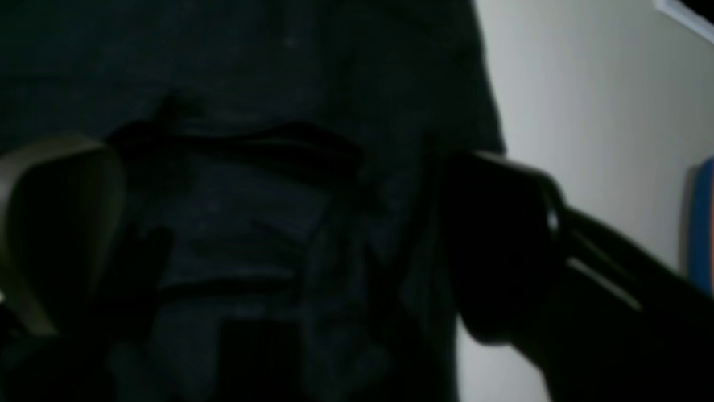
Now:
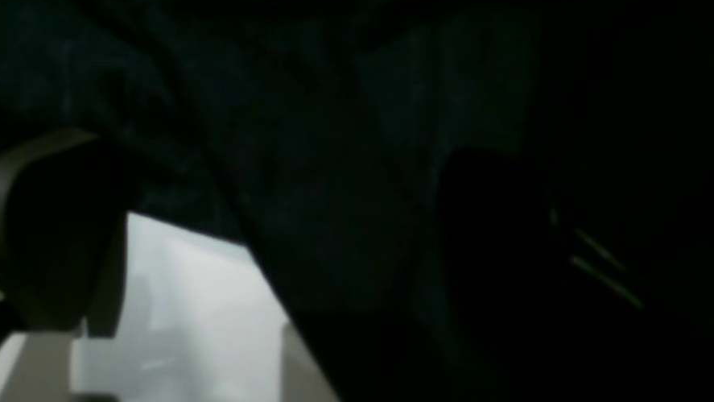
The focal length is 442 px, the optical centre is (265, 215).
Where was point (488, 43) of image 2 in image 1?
out of view
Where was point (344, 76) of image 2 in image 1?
out of view
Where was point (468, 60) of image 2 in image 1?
out of view
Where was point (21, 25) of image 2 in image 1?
out of view
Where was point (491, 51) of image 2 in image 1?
out of view
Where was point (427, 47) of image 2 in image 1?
out of view
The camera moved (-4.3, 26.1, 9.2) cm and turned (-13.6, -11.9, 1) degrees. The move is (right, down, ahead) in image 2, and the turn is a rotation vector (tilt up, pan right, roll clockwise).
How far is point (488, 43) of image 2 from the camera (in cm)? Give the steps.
In image 1: out of view, so can't triangulate
Estimated depth ≈ 12.0 cm
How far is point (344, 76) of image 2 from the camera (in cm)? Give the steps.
In image 1: out of view, so can't triangulate
Estimated depth ≈ 11.7 cm
